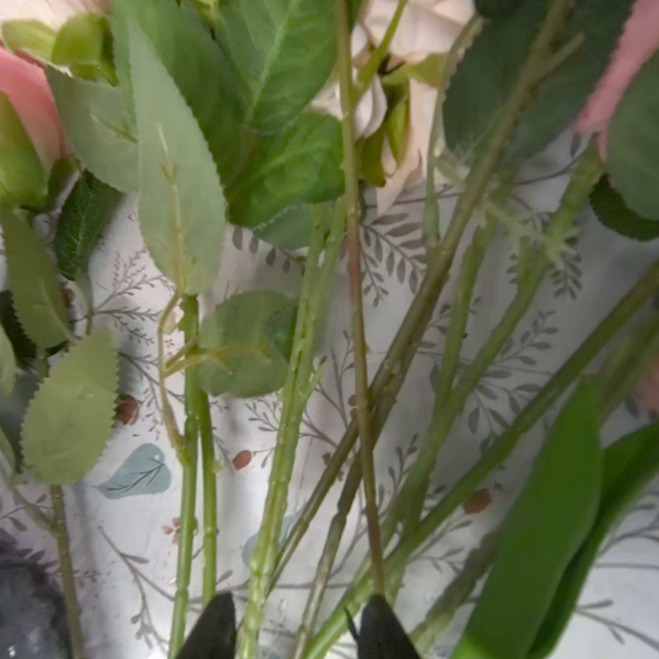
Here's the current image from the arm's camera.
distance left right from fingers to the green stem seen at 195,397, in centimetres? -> 3.4 cm to the left
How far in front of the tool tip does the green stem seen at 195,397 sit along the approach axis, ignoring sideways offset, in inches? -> 2.7 in
